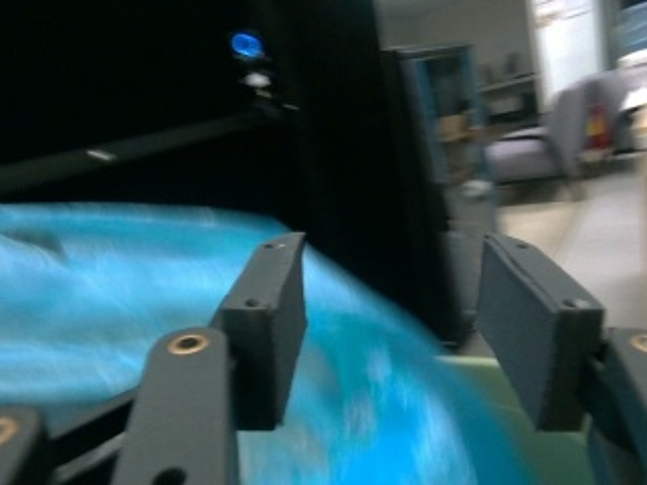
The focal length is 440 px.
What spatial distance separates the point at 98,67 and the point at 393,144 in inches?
31.28

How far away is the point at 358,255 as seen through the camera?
1.544 metres

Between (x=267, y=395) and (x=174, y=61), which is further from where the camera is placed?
(x=174, y=61)

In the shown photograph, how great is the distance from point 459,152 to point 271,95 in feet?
2.709

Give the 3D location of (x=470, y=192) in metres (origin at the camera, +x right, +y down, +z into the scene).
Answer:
(0.624, -0.211, 1.823)

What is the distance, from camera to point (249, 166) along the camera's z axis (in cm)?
134.4

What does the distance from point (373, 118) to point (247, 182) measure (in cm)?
42.7

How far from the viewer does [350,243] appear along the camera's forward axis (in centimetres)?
153.8

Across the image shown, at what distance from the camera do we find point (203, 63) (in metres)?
1.260

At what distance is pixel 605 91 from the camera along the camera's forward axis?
10.235 ft

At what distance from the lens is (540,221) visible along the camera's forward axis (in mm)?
2749

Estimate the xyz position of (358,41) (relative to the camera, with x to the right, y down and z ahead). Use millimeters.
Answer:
(103, -578, 1253)

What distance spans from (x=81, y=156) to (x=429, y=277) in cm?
105.1

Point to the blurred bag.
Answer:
(81, 294)

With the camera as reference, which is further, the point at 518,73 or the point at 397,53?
the point at 518,73

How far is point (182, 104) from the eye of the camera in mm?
1209

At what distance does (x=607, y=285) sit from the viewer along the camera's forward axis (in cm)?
183.5

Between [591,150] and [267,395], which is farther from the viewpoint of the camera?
[591,150]
